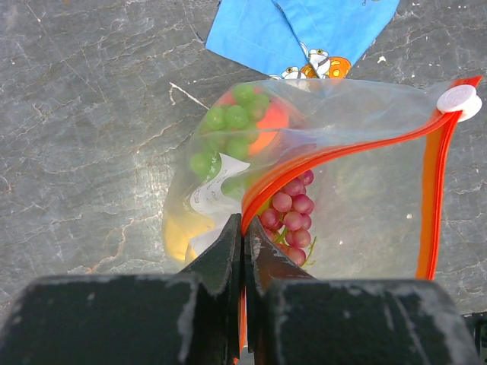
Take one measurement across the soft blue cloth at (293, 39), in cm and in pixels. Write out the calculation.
Physical size ≈ 19.0 cm
Edge pixels: (208, 39), (374, 39)
Size in pixels = 374 - 208 = 166 px
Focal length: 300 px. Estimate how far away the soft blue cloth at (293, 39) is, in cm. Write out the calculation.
Depth = focal length · physical size / size in pixels = 300 · 19.0 / 166 = 34.3 cm
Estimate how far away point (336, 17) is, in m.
0.34
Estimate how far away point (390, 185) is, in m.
0.38
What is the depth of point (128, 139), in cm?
33.8
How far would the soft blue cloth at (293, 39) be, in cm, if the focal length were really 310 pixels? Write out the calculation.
Depth = focal length · physical size / size in pixels = 310 · 19.0 / 166 = 35.5 cm
